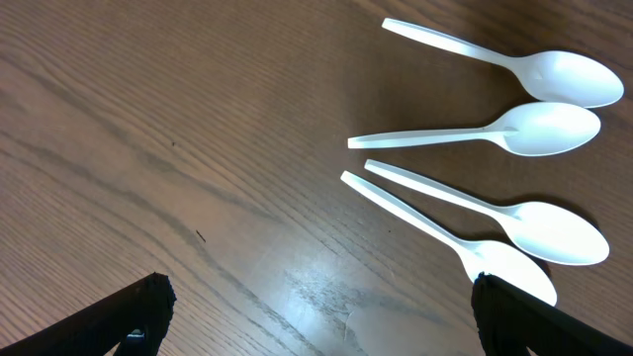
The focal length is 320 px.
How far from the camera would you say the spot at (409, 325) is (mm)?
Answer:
243 mm
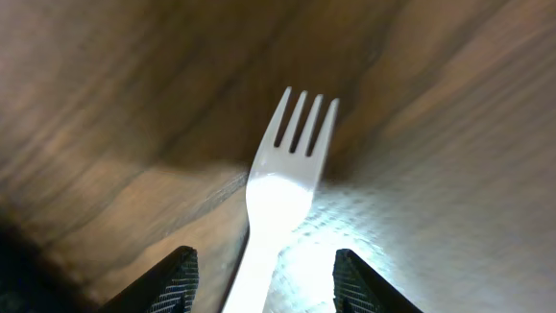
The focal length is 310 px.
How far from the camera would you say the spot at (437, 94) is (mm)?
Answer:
111 mm
